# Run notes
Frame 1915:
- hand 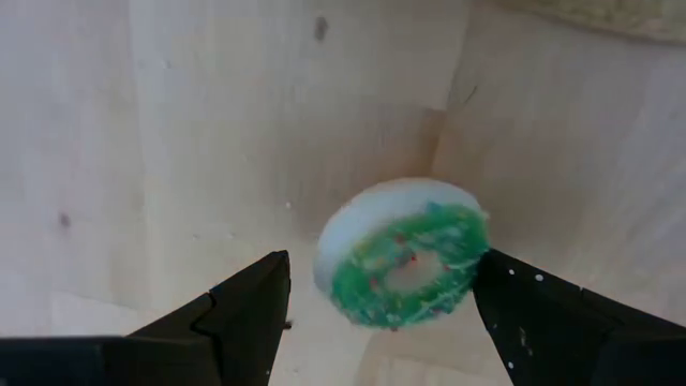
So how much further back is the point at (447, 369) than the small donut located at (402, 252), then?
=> 4.0 cm
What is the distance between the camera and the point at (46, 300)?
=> 14.5 cm
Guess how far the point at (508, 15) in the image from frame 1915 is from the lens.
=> 8.5 cm
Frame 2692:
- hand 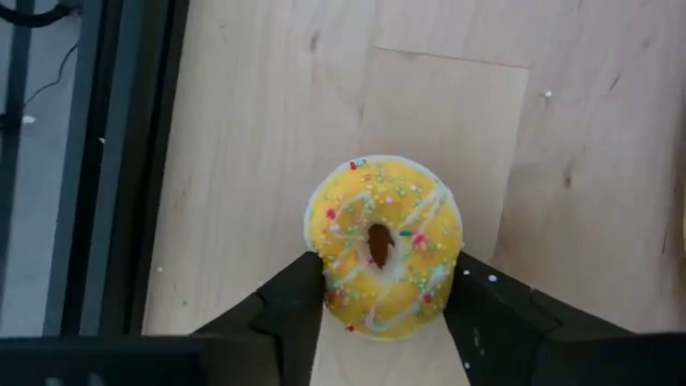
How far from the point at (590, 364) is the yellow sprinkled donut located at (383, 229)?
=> 4.9 cm
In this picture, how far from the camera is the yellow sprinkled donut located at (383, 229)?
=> 8.7 cm
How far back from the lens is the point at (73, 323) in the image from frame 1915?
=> 14.8 cm
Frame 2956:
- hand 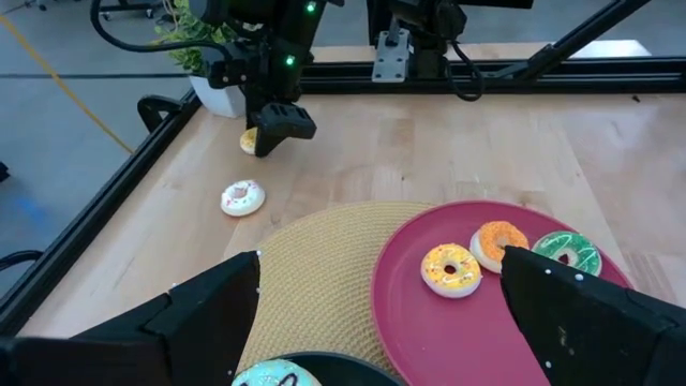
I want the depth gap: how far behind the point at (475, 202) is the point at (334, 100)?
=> 21.4 cm
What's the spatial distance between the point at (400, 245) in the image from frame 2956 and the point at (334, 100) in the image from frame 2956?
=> 30.7 cm
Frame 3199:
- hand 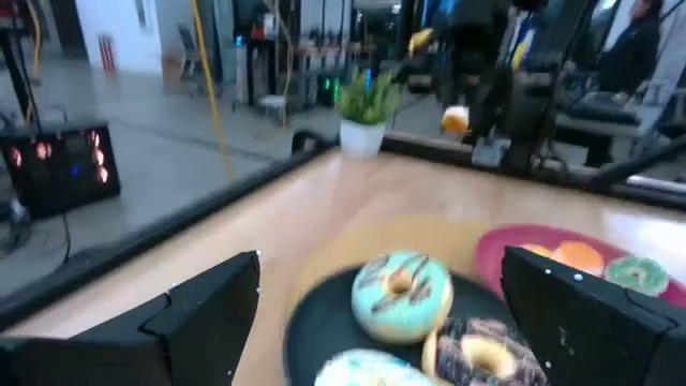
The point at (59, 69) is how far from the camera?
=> 529.1 cm
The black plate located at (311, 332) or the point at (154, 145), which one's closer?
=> the black plate located at (311, 332)
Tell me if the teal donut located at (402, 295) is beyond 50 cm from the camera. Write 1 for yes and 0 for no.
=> 0
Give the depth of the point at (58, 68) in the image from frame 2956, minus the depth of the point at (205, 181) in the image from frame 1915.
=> 292.3 cm
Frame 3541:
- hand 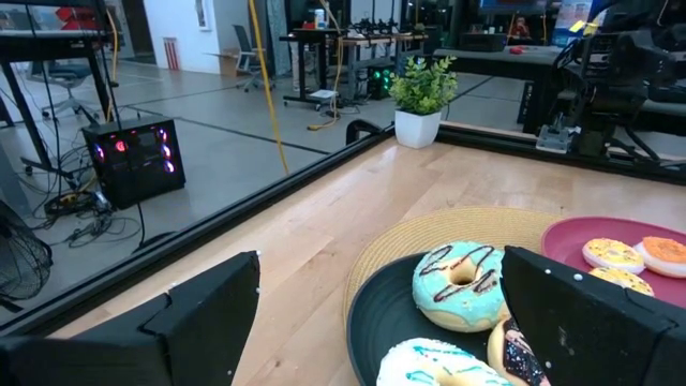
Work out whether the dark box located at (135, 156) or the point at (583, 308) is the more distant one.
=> the dark box located at (135, 156)
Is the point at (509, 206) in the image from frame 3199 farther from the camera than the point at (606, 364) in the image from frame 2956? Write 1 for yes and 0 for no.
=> 1
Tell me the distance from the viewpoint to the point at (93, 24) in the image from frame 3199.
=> 531.5 cm
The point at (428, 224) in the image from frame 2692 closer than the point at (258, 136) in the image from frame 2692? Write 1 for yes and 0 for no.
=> 1
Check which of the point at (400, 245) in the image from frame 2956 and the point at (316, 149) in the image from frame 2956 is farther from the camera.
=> the point at (316, 149) in the image from frame 2956
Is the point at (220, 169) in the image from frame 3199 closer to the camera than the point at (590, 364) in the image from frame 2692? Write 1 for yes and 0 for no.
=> 0
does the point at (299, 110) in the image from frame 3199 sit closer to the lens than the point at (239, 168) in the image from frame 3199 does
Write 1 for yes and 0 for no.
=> 0
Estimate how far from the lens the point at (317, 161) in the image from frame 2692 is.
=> 10.0 cm
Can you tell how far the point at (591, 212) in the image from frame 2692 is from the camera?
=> 9.0 cm
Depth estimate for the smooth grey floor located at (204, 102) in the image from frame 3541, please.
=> 498.1 cm
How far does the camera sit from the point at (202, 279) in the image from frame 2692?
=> 10.8 cm
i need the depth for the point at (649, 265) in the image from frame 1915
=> 10.5 cm
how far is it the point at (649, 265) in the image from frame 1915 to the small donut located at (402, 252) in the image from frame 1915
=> 7.9 cm
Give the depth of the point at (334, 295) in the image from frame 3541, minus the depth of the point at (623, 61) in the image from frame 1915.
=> 23.0 cm
